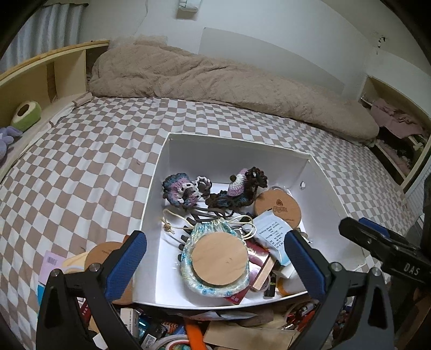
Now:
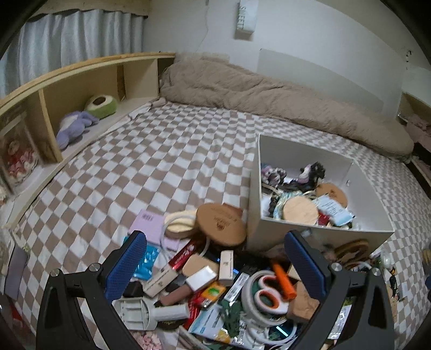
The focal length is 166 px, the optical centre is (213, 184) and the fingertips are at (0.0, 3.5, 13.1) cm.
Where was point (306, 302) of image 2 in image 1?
out of view
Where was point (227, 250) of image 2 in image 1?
[126, 308]
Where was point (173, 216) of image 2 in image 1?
[68, 263]
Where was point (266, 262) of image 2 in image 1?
[180, 318]
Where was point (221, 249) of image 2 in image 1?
[119, 307]
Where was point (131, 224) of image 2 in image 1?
[39, 270]
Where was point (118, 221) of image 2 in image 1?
[31, 266]
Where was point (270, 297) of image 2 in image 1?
out of view
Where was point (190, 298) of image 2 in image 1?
out of view
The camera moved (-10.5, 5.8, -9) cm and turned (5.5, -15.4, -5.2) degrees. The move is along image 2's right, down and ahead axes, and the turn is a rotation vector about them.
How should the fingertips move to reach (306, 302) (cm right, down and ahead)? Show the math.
In image 1: out of view, so can't triangulate
Estimated depth ≈ 15.6 cm
Right of the camera ≈ 12.7 cm
Down from the camera ≈ 16.1 cm
Offset = (right, down, depth) - fingertips = (12.7, 16.1, 15.6) - (0.0, 3.5, 13.1) = (12.7, 12.6, 2.5) cm
Between the fingers? no
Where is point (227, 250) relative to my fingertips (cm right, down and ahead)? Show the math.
In image 1: (126, 308)
Lens distortion: too large to triangulate
Estimated depth ≈ 25.7 cm
Right of the camera ≈ 2.3 cm
Down from the camera ≈ 10.9 cm
Offset = (right, down, depth) - fingertips = (2.3, 10.9, 25.7) - (0.0, 3.5, 13.1) = (2.3, 7.4, 12.6) cm
Between the fingers? no
